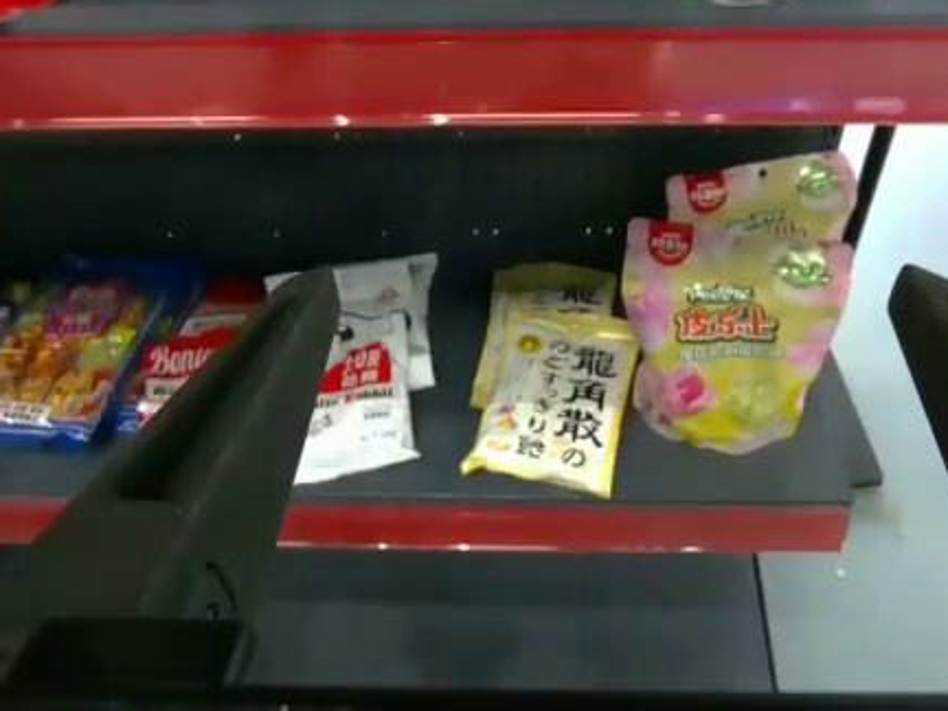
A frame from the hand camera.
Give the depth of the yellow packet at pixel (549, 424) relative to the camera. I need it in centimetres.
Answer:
63.8cm or so.
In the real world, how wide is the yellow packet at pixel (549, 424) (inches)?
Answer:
About 4.7in across.
